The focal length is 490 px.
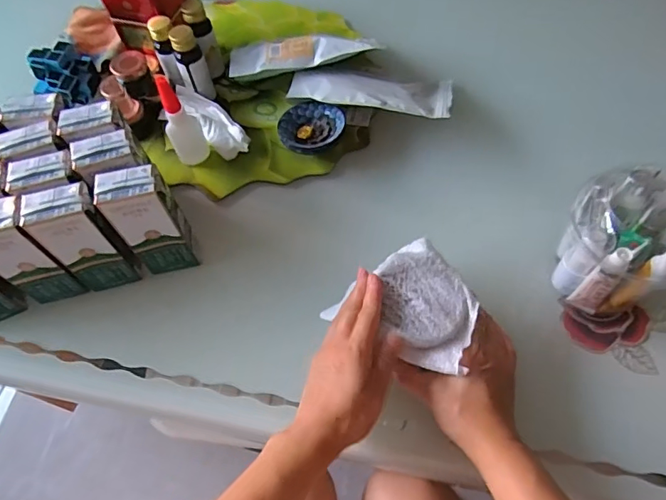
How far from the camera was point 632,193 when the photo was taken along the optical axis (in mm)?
428

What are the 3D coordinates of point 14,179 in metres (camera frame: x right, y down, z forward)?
(-0.298, -0.065, 0.459)

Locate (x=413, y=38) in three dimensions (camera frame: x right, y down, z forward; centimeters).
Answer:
(13.8, -36.1, 83.7)

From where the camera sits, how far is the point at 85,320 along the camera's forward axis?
0.607m

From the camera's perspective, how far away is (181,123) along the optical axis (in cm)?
56.5

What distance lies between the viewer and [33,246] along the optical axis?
1.502 ft

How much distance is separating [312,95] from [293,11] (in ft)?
0.846

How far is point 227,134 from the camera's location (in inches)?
24.16

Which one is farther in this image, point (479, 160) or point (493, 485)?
point (479, 160)

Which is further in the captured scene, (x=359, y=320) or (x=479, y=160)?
(x=479, y=160)

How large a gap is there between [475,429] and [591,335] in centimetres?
18.4

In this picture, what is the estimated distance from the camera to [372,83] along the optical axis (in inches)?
23.39

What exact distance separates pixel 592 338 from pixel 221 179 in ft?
1.477

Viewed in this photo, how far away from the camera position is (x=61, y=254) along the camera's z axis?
1.549ft

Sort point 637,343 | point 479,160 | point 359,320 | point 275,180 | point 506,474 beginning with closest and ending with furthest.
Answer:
point 506,474
point 359,320
point 637,343
point 275,180
point 479,160

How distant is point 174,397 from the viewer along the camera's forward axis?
0.953 m

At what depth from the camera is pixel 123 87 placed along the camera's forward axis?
622 millimetres

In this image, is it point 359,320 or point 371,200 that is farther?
point 371,200

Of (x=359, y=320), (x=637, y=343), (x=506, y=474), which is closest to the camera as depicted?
(x=506, y=474)

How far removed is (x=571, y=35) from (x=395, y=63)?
314 millimetres

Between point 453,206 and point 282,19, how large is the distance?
39.0 cm

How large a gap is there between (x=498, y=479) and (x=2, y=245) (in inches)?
18.39

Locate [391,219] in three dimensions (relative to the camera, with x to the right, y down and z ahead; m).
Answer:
(0.080, -0.041, 0.670)
